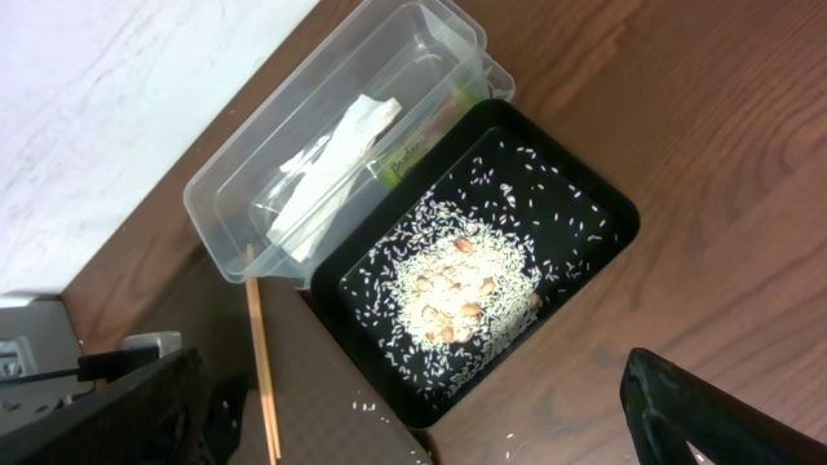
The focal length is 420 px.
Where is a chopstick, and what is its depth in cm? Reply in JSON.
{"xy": [253, 299], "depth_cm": 48.9}
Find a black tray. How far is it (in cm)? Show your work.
Pixel: (575, 195)
Opposite edges: (353, 360), (572, 155)
Size in the image = sqrt((572 - 353)^2 + (360 - 155)^2) = 300 px
Real size: about 28.8 cm
Depth = focal length * real size / size in the image = 420 * 28.8 / 300 = 40.3 cm
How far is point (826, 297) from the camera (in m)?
0.310
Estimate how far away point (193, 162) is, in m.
0.577
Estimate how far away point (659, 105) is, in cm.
37.7
